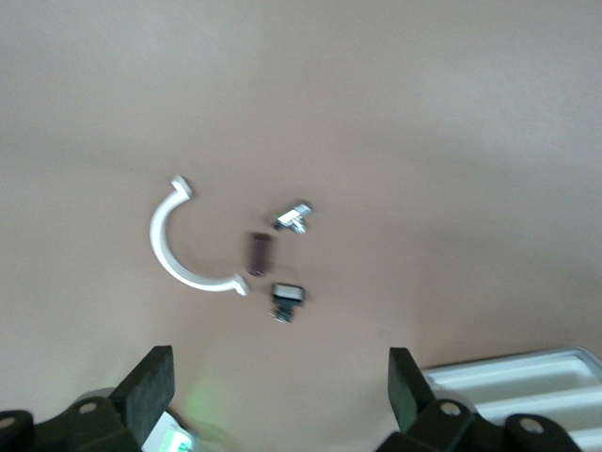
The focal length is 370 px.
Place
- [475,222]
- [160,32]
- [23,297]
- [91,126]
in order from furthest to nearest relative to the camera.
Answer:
[23,297] → [475,222] → [91,126] → [160,32]

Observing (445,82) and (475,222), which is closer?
(445,82)

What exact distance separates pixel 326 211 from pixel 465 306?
11.36 inches

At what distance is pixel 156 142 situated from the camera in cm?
50.5

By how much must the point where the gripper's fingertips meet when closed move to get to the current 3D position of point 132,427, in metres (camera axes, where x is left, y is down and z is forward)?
(0.047, 0.003, -0.045)

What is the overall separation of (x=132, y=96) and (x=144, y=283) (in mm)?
287

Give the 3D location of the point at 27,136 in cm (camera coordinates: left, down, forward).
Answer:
(38.4, -13.0, 50.2)

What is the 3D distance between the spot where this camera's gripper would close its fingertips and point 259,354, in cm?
50.6

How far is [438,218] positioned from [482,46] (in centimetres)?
23.5

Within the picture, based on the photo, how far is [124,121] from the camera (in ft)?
1.621

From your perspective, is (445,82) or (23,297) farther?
(23,297)

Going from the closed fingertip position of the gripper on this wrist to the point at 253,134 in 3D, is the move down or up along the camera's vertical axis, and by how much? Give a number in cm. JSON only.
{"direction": "up", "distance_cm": 19.4}

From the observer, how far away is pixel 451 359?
646mm

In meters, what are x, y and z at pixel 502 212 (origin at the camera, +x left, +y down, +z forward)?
(-0.298, -0.026, 0.543)

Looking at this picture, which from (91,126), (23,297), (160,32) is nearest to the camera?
(160,32)

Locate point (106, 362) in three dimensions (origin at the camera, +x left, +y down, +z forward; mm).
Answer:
(353, 236, 648)

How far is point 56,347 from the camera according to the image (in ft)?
2.088

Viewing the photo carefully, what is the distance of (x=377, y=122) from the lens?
1.624 ft

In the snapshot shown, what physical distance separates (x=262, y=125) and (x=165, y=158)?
0.483 ft

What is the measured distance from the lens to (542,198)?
1.756 feet

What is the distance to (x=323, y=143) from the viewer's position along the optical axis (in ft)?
1.660

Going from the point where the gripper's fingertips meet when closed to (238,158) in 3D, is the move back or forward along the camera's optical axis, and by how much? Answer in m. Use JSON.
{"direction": "forward", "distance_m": 0.349}

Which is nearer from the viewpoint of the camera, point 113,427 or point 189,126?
point 113,427

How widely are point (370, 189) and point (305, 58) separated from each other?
0.648ft

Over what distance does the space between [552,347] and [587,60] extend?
18.24 inches

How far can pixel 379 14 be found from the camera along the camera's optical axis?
1.465ft

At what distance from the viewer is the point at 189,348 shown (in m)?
0.637
